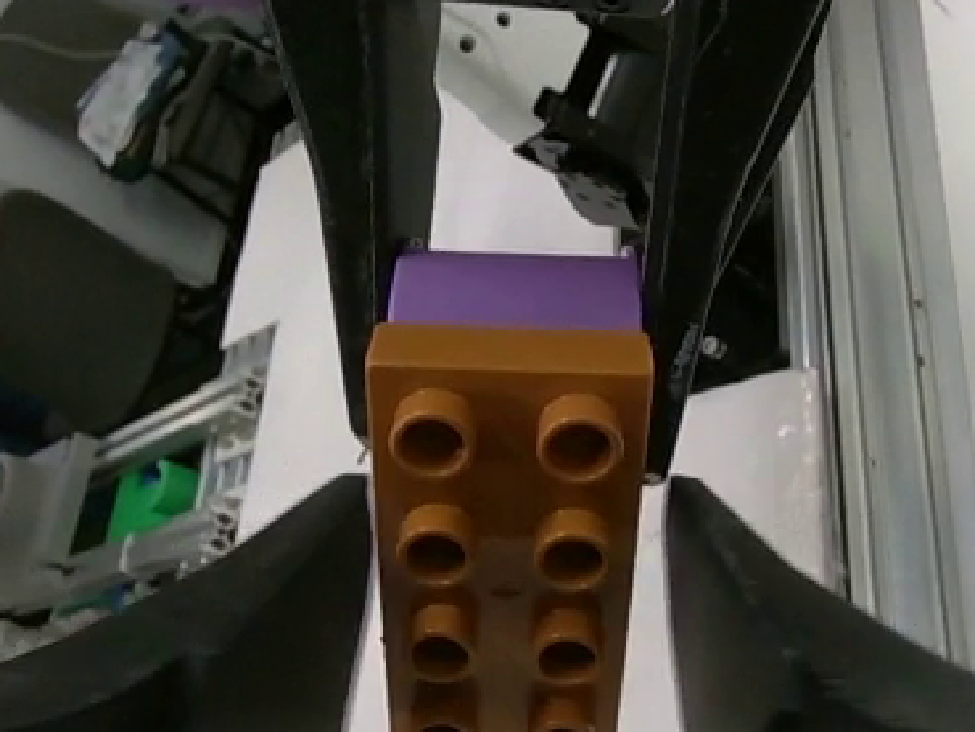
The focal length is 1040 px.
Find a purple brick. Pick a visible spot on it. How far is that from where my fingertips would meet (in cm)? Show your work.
Where the fingertips would meet: at (516, 499), depth ~ 14.9 cm
Purple brick: at (471, 292), depth ~ 13.0 cm
Forward = object depth - fingertip depth = 13.0 - 14.9 = -1.9 cm
Right of the fingertips ~ -0.5 cm
Down from the fingertips ~ -2.8 cm
Distance = sqrt(forward**2 + right**2 + down**2) = sqrt((-1.9)**2 + (-0.5)**2 + (-2.8)**2) = 3.4 cm
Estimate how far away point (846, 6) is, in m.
0.58
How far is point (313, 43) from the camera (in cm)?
12.3
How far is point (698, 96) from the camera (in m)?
0.12
